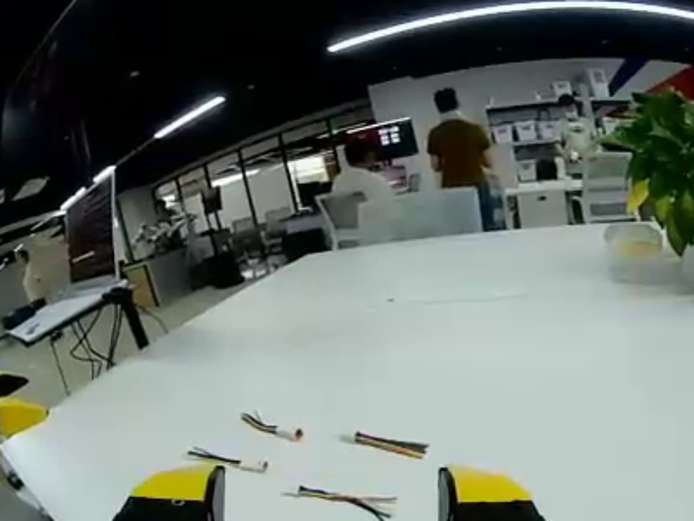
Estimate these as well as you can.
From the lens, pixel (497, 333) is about 0.44 m away.
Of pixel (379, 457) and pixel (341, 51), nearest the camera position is pixel (379, 457).
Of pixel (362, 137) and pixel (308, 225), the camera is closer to pixel (362, 137).
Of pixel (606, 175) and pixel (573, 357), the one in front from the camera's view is pixel (573, 357).
